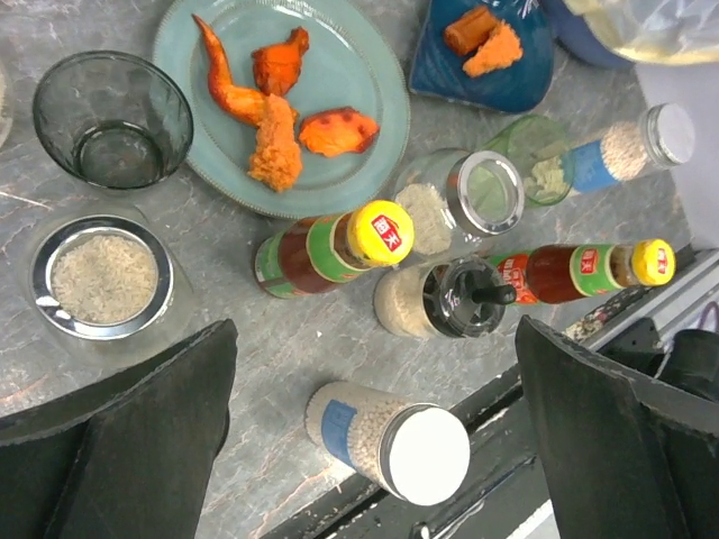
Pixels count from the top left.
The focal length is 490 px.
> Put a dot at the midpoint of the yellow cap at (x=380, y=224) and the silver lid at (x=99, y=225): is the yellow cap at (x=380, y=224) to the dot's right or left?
right
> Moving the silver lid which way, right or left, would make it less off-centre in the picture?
right
